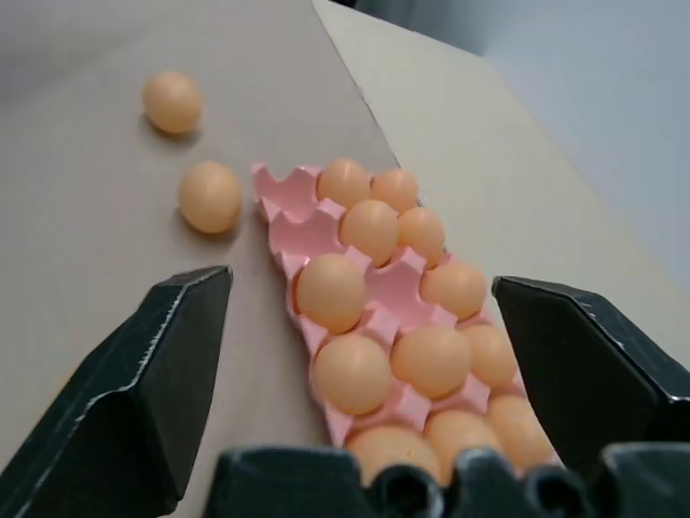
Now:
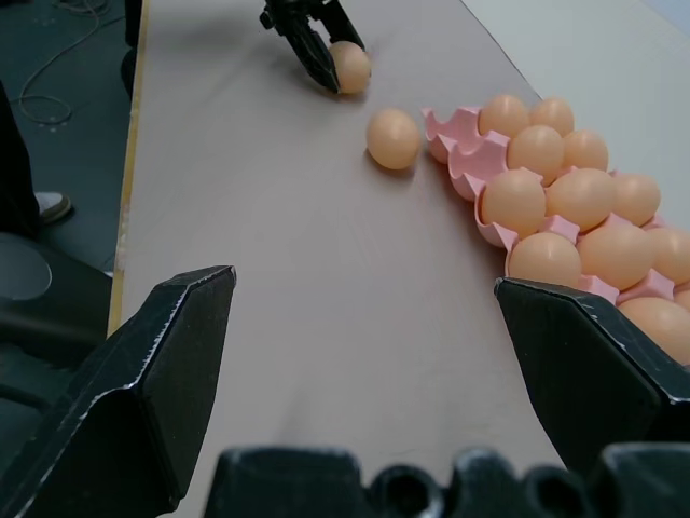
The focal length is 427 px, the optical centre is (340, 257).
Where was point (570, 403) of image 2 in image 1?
on the gripper
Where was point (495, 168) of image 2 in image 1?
[325, 243]
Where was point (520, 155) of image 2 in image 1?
[351, 232]
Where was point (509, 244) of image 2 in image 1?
[315, 344]
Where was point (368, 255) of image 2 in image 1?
hidden
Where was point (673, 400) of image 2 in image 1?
on the gripper
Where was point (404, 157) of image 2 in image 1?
[220, 219]
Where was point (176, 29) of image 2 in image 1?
out of view
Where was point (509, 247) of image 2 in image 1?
[314, 348]
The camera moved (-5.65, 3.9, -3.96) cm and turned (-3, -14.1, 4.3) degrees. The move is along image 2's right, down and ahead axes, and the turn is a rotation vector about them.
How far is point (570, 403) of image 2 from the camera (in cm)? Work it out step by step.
Same point in image 1: it moves with the camera, so can't triangulate
Estimated depth ≈ 7.4 cm
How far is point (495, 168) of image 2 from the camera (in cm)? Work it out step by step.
Same point in image 1: (325, 243)
Lens distortion: small
With the camera's turn undone = (325, 243) rotated by (3, 14.1, -4.3) degrees = (430, 217)
Disparity in x = 430 - 495 = -65 px
Pixels from centre = 430 - 340 = 90 px
Depth = (focal length × move right - pixels from centre × move ahead) / disparity = (427 × (-5.65) - 90 × (-3.96)) / (-65) = (-2412.55 - (-356.4)) / (-65) = -2056.15 / (-65) = 31.6 cm
